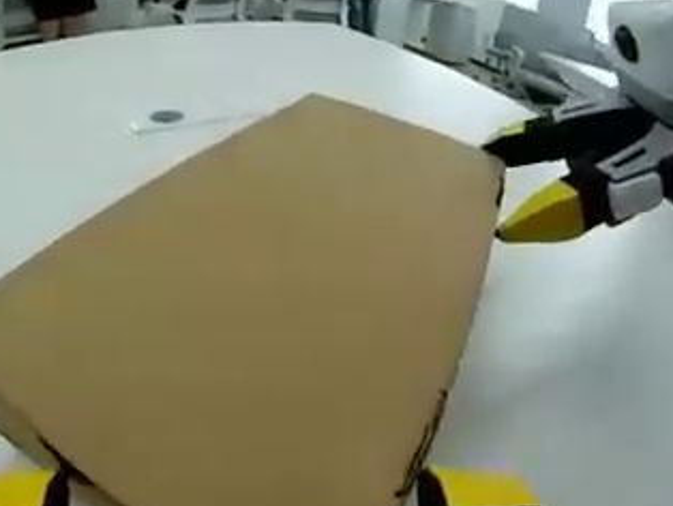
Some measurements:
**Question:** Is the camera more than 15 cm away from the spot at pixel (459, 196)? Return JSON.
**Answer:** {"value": true}

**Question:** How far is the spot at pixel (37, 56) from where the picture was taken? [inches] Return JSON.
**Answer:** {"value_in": 26.1}

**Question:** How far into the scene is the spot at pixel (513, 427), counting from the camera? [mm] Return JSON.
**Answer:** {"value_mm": 238}

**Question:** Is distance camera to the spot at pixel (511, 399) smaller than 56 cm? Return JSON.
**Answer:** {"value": true}

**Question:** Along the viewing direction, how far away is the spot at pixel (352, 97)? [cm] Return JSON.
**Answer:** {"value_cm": 63.3}

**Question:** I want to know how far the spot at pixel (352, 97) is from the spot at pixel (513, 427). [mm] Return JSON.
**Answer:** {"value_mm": 516}

